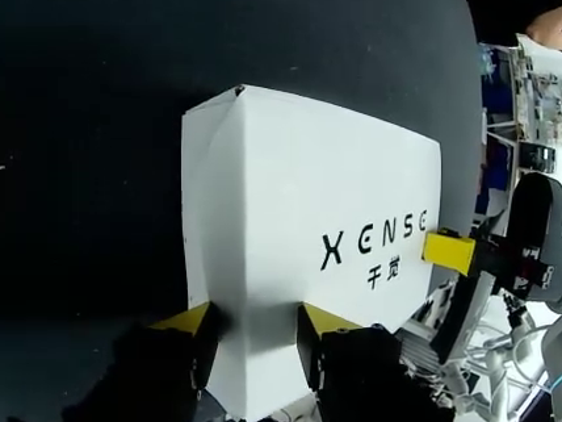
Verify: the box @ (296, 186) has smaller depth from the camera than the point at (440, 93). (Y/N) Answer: Y
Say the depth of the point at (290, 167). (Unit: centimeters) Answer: 9.3 centimeters
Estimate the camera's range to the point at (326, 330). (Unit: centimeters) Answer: 8.4 centimeters
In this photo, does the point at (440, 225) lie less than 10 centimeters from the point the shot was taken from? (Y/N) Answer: N
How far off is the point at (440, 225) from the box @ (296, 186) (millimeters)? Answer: 338 millimeters
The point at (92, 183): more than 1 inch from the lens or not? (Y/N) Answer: Y
